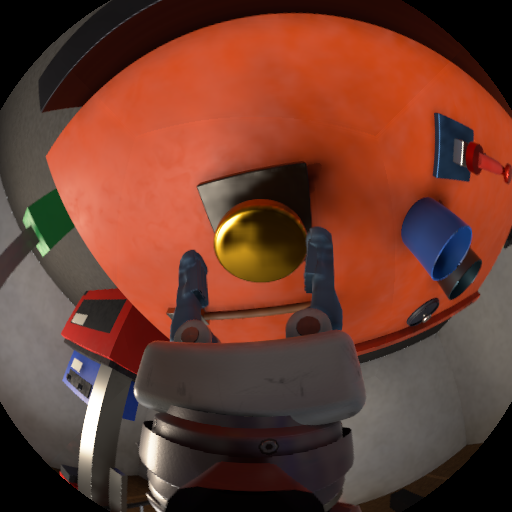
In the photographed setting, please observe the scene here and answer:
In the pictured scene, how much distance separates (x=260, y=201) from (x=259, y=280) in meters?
0.075

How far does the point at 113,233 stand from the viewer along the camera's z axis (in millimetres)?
209

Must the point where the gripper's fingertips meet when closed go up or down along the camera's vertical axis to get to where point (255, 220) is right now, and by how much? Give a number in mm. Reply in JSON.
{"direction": "up", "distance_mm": 22}

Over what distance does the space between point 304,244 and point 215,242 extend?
0.072 meters

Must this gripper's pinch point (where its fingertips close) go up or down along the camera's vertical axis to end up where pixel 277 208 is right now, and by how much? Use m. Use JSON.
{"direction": "up", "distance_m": 0.030}

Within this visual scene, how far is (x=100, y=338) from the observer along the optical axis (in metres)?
1.106

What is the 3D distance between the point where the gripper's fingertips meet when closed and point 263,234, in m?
0.019

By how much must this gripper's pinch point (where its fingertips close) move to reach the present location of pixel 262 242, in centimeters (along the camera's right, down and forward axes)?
(0.7, -0.7, 1.6)

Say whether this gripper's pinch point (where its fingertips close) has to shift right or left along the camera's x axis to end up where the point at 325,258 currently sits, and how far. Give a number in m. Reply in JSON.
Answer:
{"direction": "right", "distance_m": 0.039}

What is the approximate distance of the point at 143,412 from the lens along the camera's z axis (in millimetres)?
3006

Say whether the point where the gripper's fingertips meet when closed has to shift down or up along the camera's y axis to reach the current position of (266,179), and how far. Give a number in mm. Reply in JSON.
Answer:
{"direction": "up", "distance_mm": 68}

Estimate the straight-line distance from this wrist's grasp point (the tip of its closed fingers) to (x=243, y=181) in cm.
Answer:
7.6

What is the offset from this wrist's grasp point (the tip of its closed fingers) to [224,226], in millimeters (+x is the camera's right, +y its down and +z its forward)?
(-22, -18, 8)

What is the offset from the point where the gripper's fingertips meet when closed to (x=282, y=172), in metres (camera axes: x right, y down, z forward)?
(0.026, -0.074, 0.029)

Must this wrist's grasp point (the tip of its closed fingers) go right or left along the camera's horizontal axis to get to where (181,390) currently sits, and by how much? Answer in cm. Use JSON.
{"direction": "left", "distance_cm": 1.9}

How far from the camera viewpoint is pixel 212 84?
10.5 cm

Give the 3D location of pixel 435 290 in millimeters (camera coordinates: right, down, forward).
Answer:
(468, 90, 286)

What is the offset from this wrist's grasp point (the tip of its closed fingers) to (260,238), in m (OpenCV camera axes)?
(0.005, -0.010, 0.014)

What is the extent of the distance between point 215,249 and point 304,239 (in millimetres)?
73

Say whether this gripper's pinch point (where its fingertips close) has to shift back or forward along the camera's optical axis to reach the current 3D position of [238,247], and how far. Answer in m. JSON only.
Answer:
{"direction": "forward", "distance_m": 0.020}
